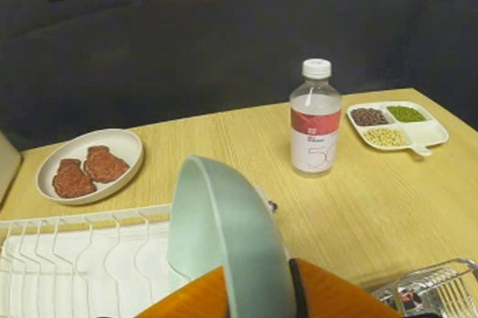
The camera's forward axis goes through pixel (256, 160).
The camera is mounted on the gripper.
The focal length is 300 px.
What is the camera-relative position of the small bottle, in inches, with the axes x forward, y left, z up? (12.5, -2.6, 2.9)
